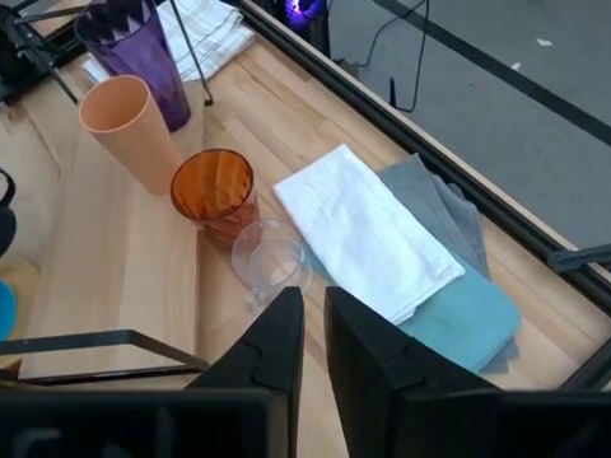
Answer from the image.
### What's the 3D distance pixel (158, 249) to pixel (511, 305)? (Unit: inches)
Roughly 15.3 inches.

### For the log: distance between pixel (493, 241) and pixel (327, 150)? (Unit: inches)
Roughly 9.3 inches.

### What distance separates pixel (155, 173) from the camera? (Unit: inches)
Roughly 18.5 inches.

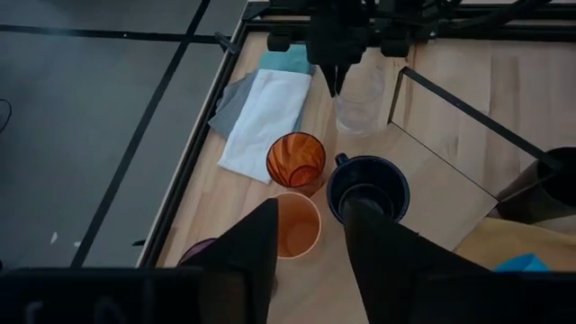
### What's the 3D distance pixel (43, 219) to pixel (351, 155)? (Unit: inches)
Roughly 79.2 inches.

### For the log: distance between pixel (500, 84) and pixel (179, 42)? (Unit: inches)
Roughly 81.7 inches.

### What distance separates pixel (351, 155) from the camera? (Unit: inches)
Roughly 21.0 inches.

